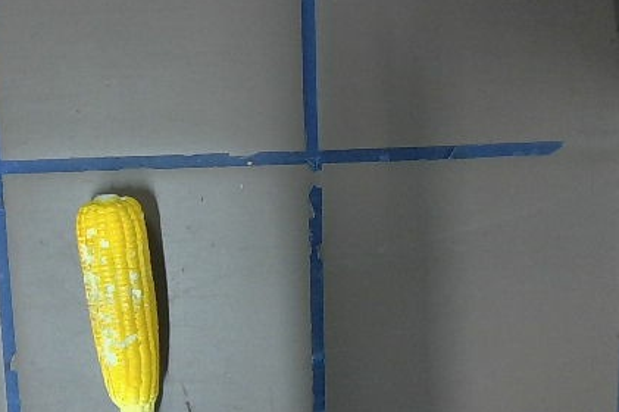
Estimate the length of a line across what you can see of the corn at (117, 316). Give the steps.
Real size: about 4.7 cm
Edge pixels: (90, 320), (156, 311)
Apparent size = sqrt((156 - 90)^2 + (320 - 311)^2) = 67 px
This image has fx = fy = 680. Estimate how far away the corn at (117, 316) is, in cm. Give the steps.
Distance from the camera = focal length * real size / apparent size = 680 * 4.7 / 67 = 47.7 cm
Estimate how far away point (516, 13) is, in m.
0.495
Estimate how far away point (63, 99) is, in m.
0.506
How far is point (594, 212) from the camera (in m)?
0.516
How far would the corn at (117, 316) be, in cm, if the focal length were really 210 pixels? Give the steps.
Distance from the camera = focal length * real size / apparent size = 210 * 4.7 / 67 = 14.7 cm
